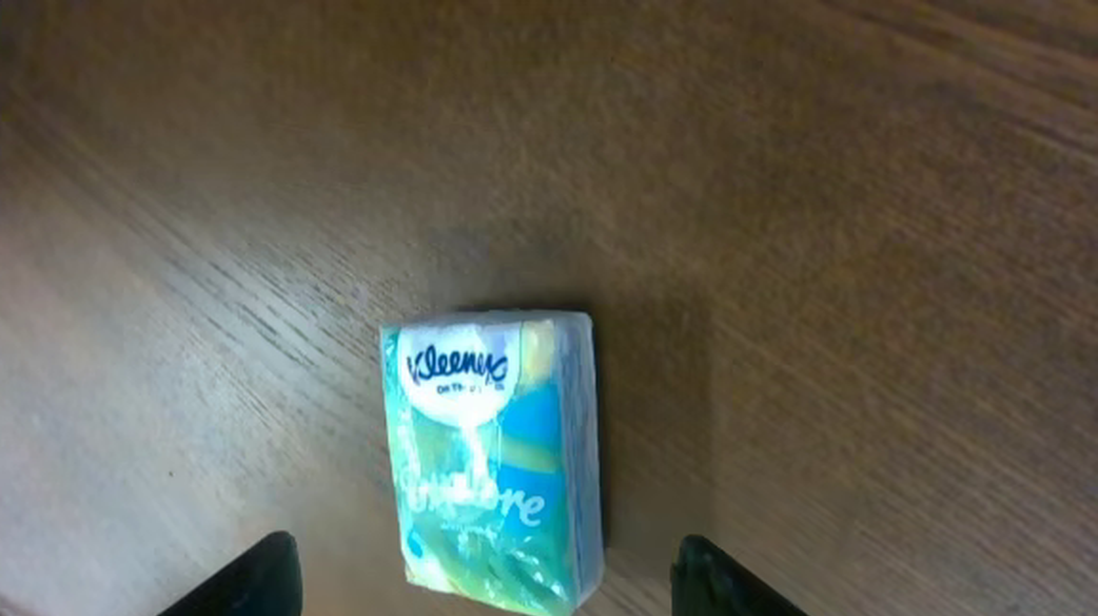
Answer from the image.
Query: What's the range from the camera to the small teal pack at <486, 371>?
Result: 14.4 cm
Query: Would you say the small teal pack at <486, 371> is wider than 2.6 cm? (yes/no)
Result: Yes
